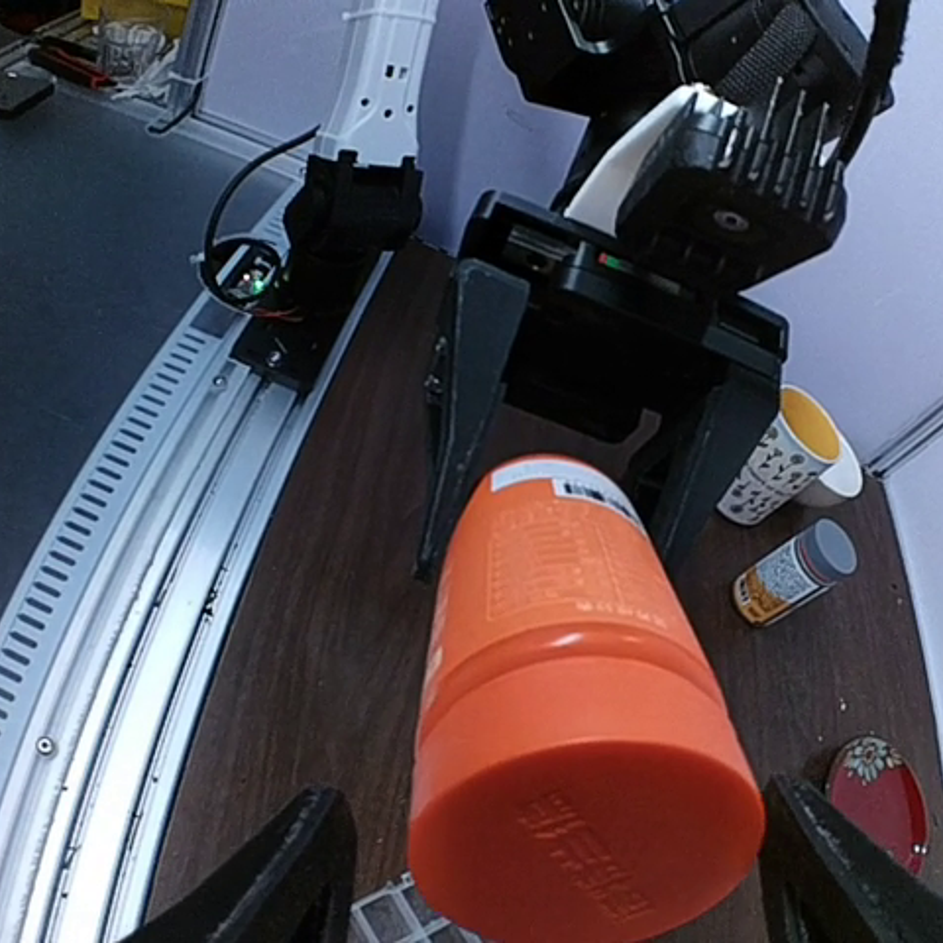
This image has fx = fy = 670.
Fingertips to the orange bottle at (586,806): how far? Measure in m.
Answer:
0.02 m
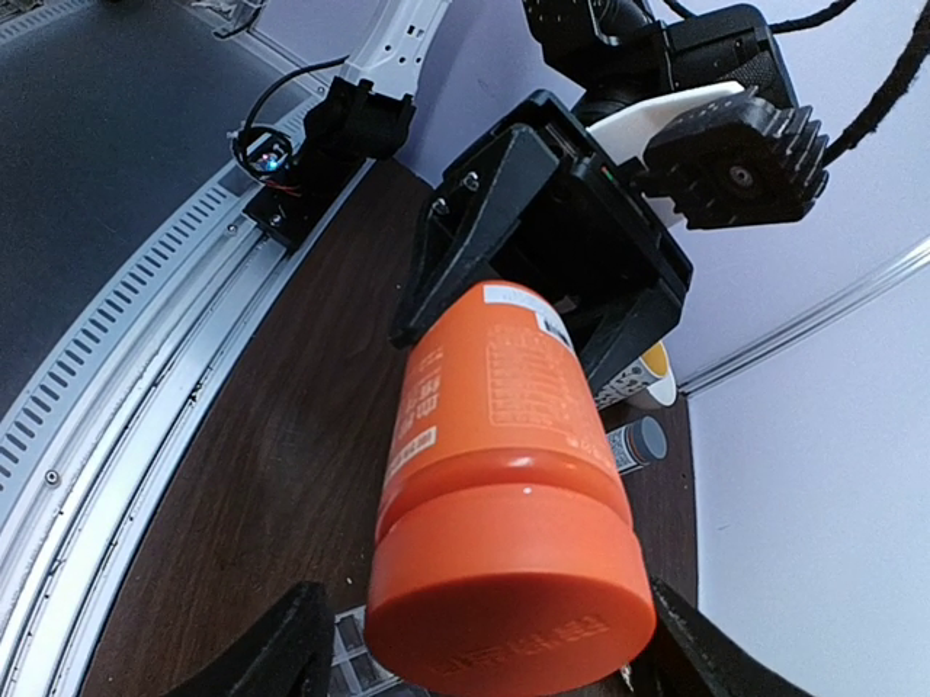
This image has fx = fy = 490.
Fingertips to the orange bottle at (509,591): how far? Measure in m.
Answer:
0.04 m
